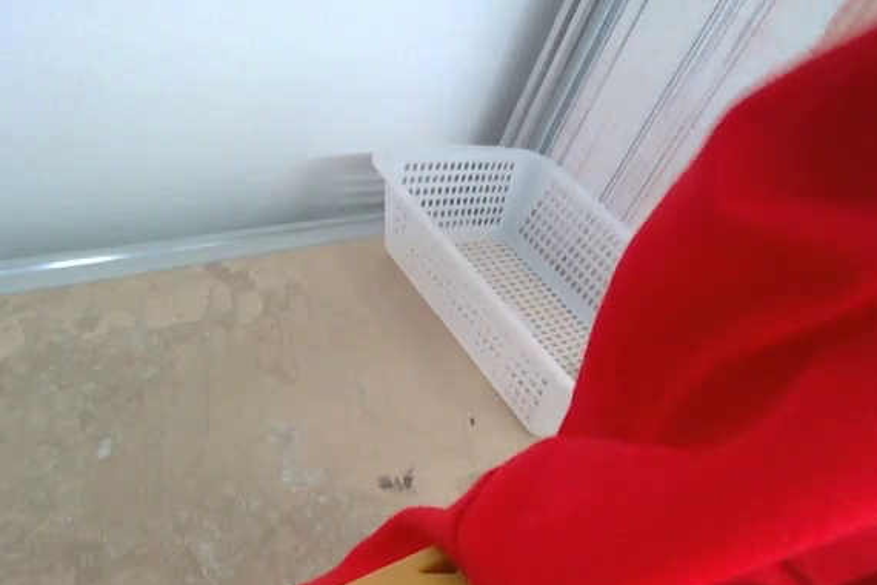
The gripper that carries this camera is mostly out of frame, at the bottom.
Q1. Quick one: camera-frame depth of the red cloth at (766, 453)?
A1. 6.4 cm

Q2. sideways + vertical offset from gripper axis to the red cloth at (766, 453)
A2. right 2.9 cm / up 3.3 cm

